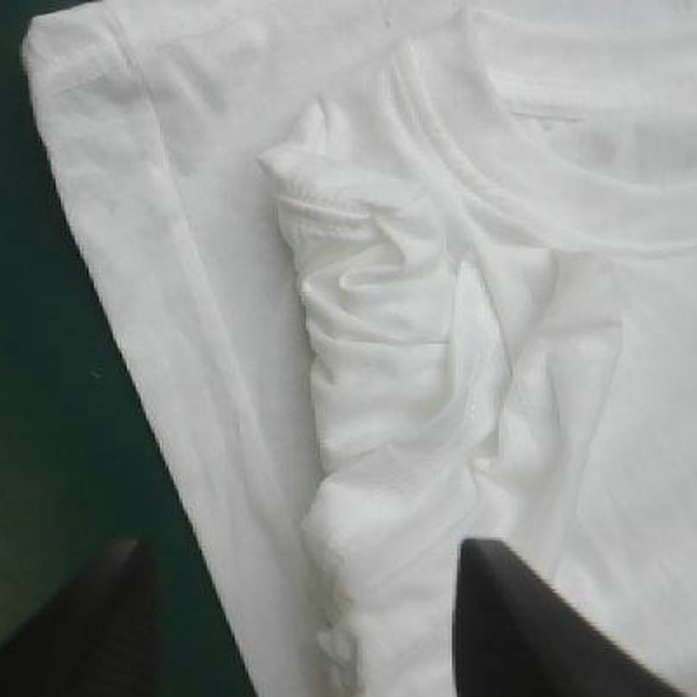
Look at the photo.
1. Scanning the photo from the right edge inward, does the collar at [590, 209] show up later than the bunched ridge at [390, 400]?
no
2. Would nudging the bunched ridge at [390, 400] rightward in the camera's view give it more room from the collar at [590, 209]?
no
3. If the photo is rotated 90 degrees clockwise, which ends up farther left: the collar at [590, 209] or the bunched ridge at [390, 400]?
the bunched ridge
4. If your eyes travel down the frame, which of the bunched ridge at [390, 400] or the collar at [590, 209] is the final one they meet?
the bunched ridge
